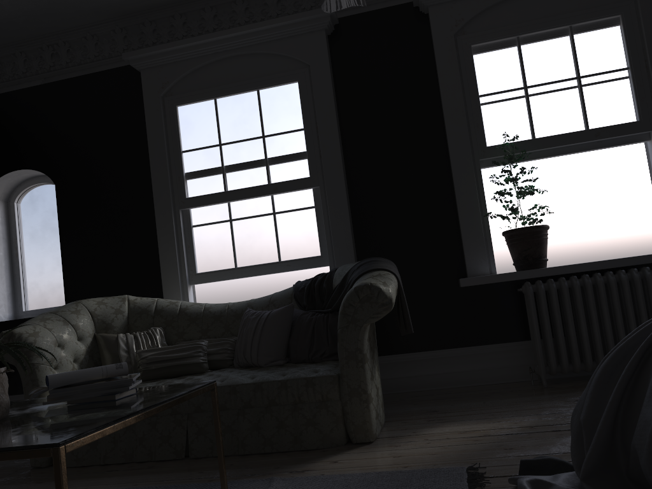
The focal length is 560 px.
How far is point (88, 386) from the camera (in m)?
2.377
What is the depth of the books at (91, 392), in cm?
239.4
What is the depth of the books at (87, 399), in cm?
239.0
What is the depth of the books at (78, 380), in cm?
239.1
